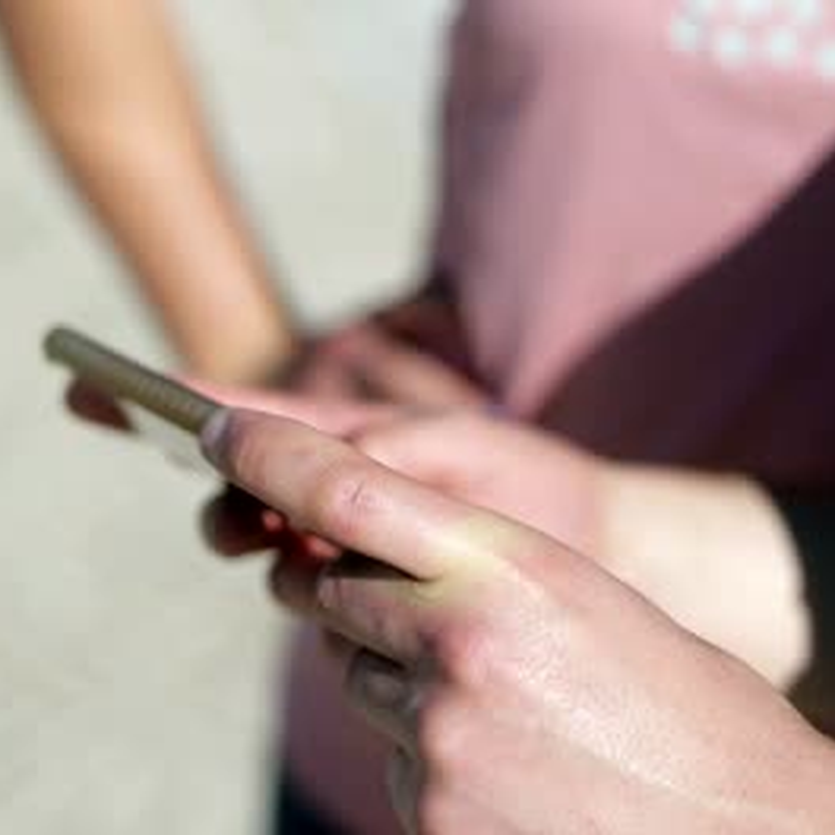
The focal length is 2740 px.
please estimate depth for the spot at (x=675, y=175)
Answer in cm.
About 81.0 centimeters

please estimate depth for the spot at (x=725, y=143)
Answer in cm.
About 80.0 centimeters

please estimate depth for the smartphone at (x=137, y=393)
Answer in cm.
About 71.2 centimeters

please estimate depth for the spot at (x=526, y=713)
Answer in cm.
About 64.0 centimeters

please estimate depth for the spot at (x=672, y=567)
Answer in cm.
About 81.2 centimeters

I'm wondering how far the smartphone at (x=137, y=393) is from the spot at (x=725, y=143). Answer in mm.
About 203 millimeters

